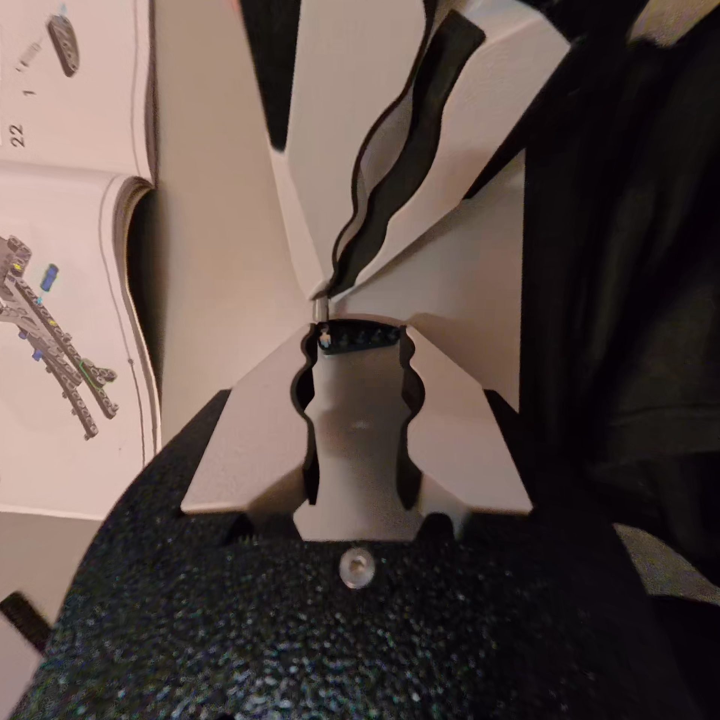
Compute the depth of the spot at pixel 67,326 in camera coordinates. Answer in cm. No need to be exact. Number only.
15
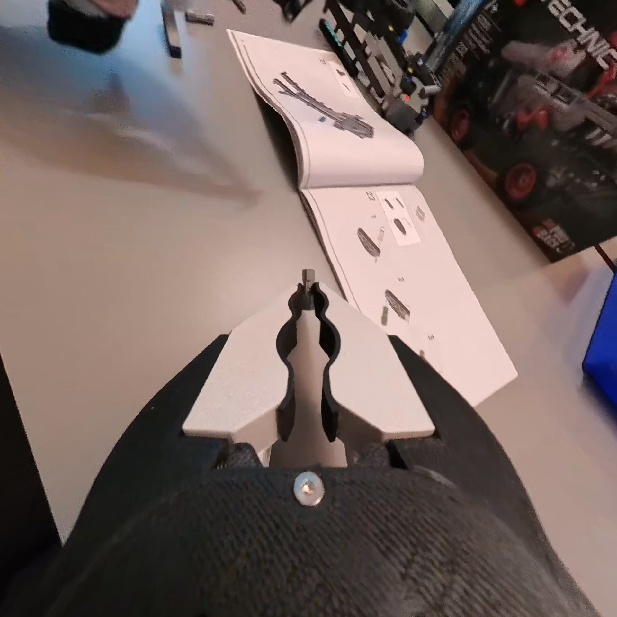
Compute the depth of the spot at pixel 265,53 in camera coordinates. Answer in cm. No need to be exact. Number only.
25
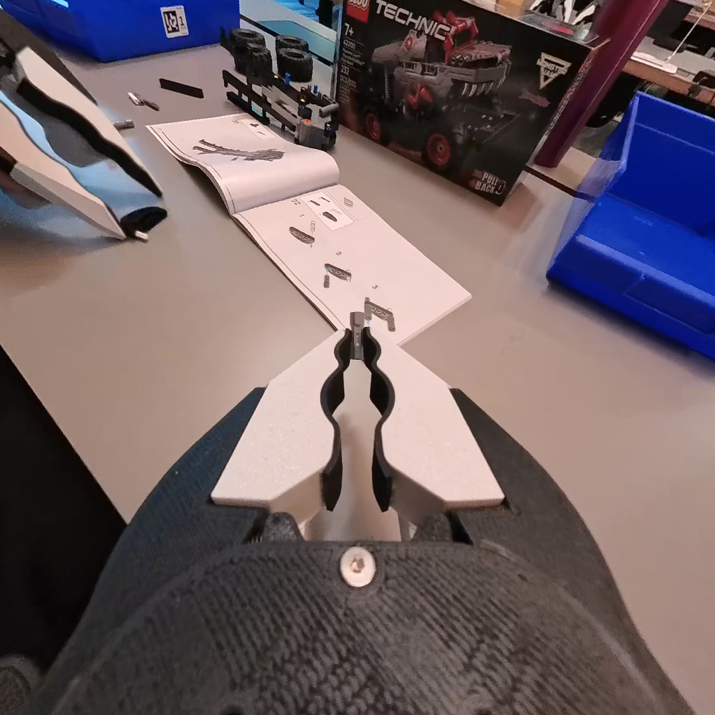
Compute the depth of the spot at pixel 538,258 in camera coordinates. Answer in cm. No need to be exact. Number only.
32
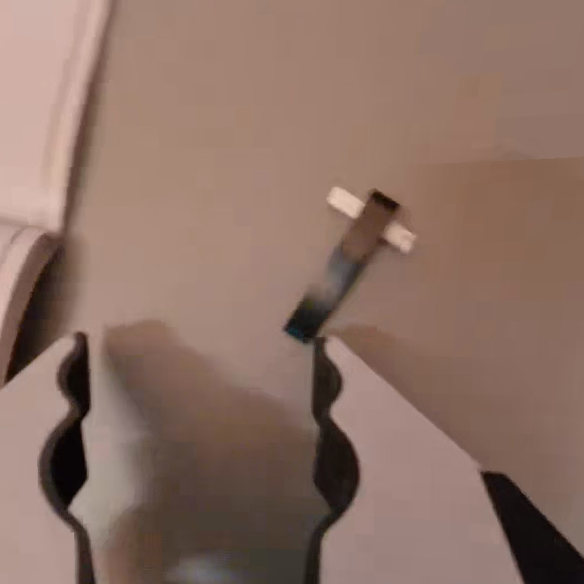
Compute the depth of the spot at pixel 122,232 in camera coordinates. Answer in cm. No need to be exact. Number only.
16
